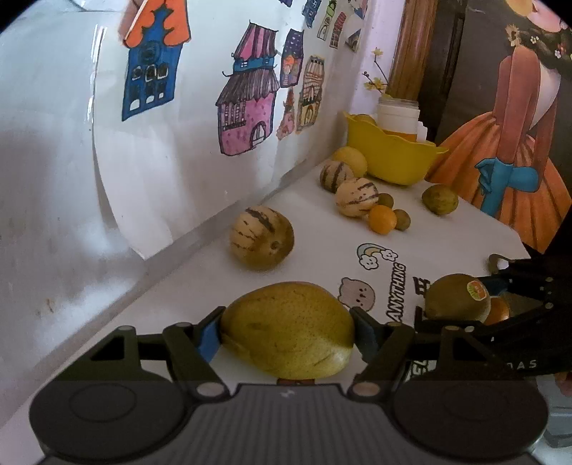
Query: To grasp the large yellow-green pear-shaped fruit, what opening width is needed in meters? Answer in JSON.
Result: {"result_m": 0.07}
